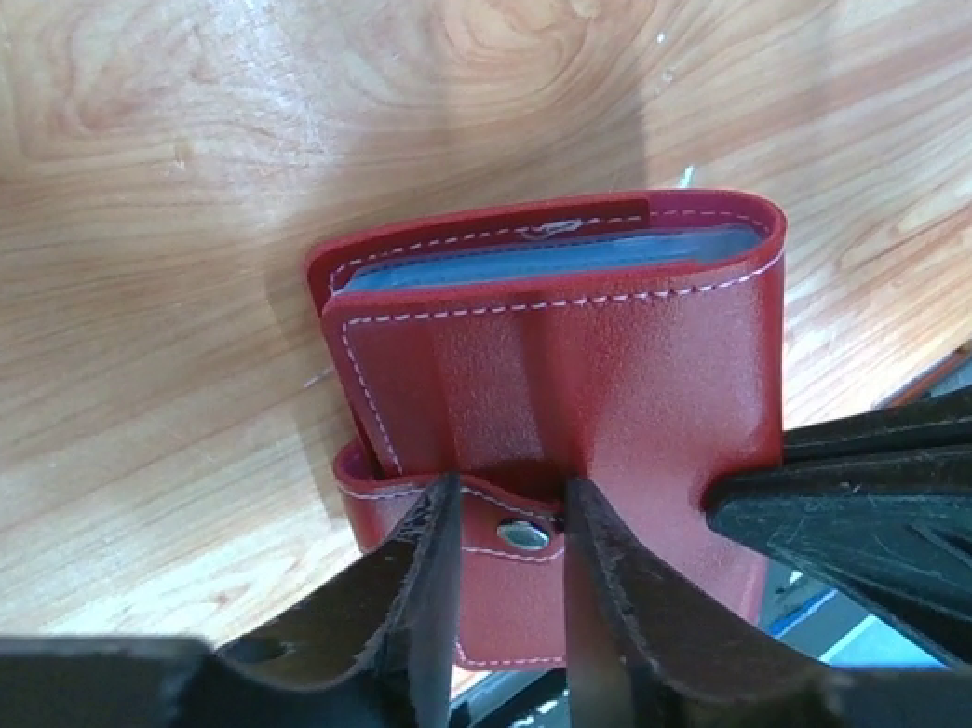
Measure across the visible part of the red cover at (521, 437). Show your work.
Real size: about 8.1 cm
Edge pixels: (336, 464), (778, 401)
Apparent size = sqrt((778 - 336)^2 + (464 - 401)^2) = 446 px
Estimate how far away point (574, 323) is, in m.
0.124
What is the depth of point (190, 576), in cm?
15.0
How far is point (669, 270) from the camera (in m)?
0.121
